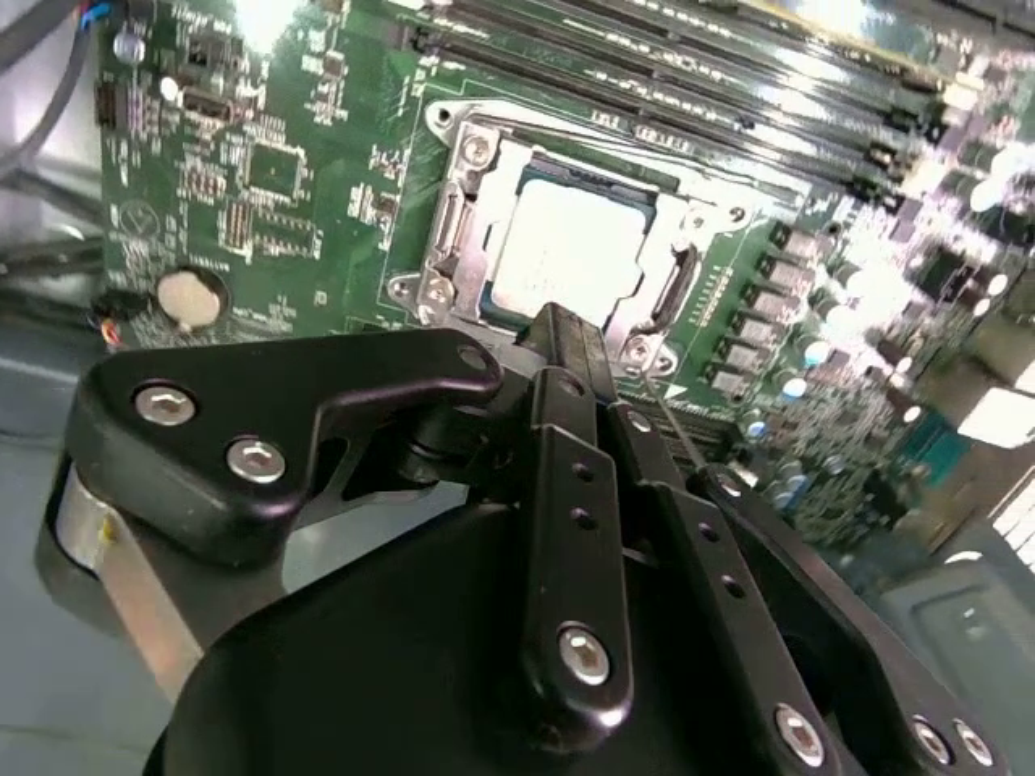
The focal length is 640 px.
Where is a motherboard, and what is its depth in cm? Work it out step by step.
Position in the image: (773, 193)
Opposite edges: (107, 273), (1024, 273)
Size in pixels = 1024 − 107 = 917 px
Physical size ≈ 30.4 cm
Depth = focal length × physical size ÷ size in pixels = 640 × 30.4 ÷ 917 = 21.2 cm
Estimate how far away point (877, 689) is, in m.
0.09
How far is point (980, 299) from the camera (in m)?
0.20
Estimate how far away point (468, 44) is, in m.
0.17
